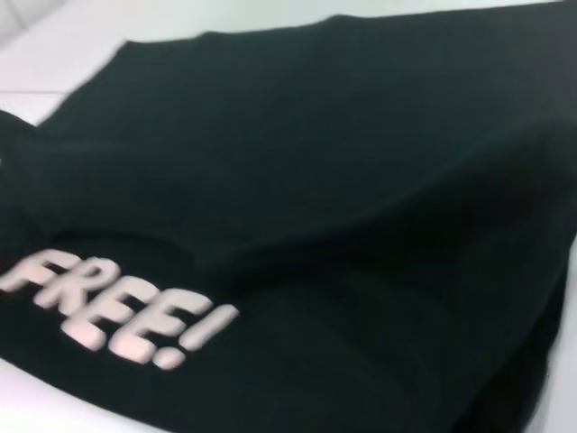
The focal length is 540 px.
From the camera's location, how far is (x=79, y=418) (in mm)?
268

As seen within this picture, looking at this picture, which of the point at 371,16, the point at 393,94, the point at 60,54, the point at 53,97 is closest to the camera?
the point at 393,94

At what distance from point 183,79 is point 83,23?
38.2 cm

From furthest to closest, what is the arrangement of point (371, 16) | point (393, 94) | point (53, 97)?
1. point (53, 97)
2. point (371, 16)
3. point (393, 94)

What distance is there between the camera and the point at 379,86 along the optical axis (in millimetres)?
436

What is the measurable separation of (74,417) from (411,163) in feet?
0.795

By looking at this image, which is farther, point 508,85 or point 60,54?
point 60,54

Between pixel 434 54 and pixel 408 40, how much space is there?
0.039 metres

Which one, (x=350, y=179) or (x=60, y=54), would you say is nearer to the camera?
(x=350, y=179)

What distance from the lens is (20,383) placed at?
0.973 feet

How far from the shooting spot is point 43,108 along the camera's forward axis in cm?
62.4

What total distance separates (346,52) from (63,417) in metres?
0.370

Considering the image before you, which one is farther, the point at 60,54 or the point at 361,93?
the point at 60,54

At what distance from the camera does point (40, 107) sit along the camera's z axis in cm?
63.0

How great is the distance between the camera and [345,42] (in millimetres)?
508

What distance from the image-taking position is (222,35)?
0.609 metres

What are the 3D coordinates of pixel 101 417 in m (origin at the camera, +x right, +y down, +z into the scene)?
(-0.092, 0.095, 0.265)

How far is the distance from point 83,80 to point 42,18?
1.291 ft

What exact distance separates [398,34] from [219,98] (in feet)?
0.559

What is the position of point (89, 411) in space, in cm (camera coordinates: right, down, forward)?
(-9.9, 9.4, 27.0)

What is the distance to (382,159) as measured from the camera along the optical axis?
0.368m

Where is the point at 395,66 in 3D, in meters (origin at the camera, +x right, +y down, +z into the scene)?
(0.084, -0.126, 0.452)

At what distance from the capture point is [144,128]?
489 mm
